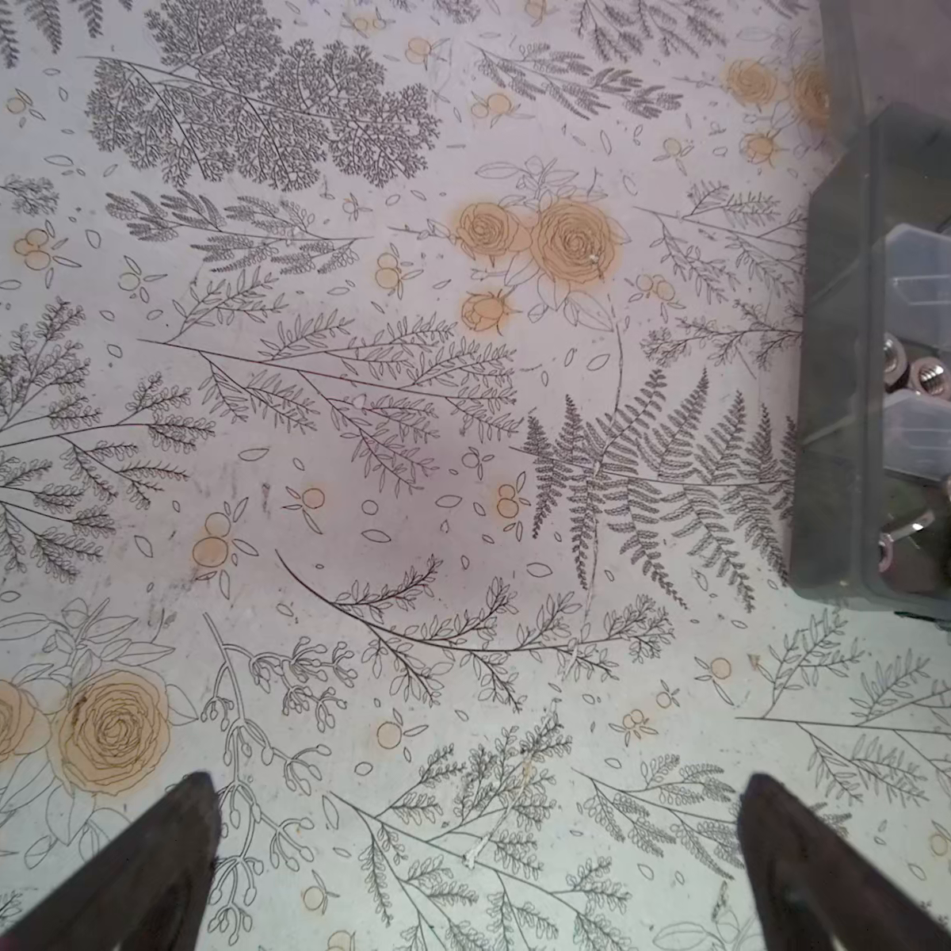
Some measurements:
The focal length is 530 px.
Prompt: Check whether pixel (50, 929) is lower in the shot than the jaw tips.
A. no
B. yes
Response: B

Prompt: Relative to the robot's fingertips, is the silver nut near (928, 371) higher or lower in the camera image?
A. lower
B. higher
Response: B

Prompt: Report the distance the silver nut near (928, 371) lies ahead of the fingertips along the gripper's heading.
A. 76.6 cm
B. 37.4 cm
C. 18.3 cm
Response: C

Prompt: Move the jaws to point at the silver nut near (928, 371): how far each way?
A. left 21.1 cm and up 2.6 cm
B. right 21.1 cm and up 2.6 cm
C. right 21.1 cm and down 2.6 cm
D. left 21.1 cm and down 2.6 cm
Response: B

